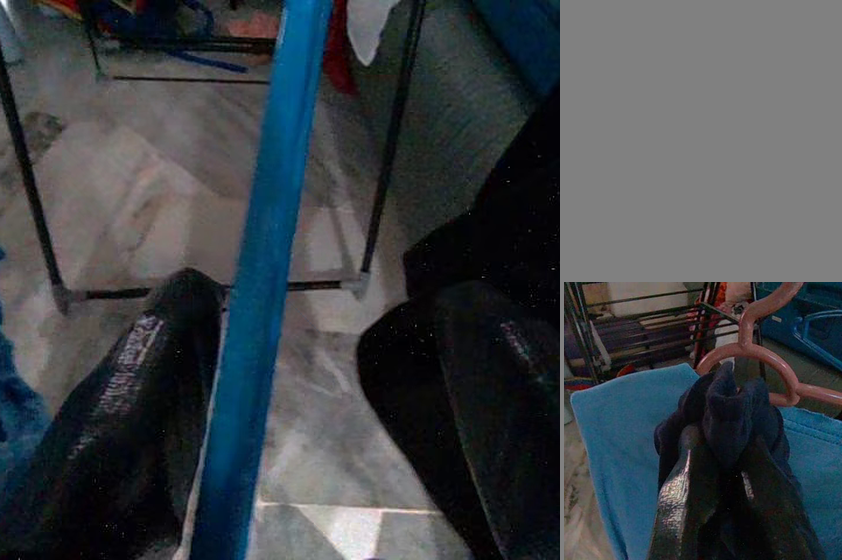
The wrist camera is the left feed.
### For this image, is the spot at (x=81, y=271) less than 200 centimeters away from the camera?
Yes.

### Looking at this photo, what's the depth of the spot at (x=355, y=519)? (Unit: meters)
0.666 meters.

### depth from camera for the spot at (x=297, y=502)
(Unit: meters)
0.667 meters.

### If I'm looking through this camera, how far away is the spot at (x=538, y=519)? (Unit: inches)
2.5 inches.

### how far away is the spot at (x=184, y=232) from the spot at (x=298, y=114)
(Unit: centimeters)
83.3 centimeters.

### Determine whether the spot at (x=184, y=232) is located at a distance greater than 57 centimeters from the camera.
Yes.

